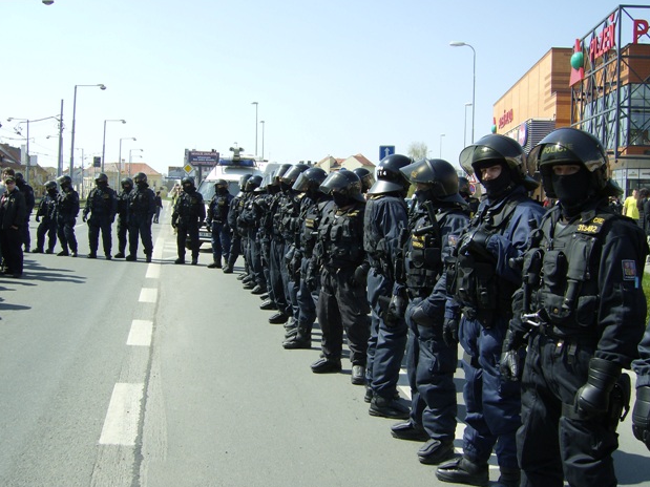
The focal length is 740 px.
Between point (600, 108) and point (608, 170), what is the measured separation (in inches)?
1007

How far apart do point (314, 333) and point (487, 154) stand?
5.51m

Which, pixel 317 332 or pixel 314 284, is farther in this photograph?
pixel 317 332

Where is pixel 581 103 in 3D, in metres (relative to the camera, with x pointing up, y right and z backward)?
(5.45, 9.96, -28.63)

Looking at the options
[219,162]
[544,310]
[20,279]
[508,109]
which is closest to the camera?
[544,310]

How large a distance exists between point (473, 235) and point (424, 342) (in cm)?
113

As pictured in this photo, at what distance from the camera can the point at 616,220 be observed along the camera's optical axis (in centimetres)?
326

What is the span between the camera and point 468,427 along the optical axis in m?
4.58

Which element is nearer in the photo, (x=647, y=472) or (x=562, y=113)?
(x=647, y=472)

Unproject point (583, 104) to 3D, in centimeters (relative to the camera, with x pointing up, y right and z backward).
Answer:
(540, 1002, -2858)

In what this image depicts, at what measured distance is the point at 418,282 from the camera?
17.0 feet

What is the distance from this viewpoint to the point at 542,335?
3.48m

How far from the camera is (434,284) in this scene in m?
5.11

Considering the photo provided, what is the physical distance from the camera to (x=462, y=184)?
985 centimetres

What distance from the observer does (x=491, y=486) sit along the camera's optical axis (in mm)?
4423

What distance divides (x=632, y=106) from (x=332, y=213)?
69.8 ft

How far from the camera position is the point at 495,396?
13.4 feet

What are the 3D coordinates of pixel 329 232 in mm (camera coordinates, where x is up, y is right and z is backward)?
(105, 40, -7016)

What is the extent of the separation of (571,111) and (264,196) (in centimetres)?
2073

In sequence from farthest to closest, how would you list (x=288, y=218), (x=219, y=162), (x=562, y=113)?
(x=562, y=113) > (x=219, y=162) > (x=288, y=218)

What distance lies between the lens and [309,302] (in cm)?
826

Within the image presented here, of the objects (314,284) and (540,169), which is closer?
(540,169)

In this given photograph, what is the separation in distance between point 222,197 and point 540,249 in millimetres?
12740
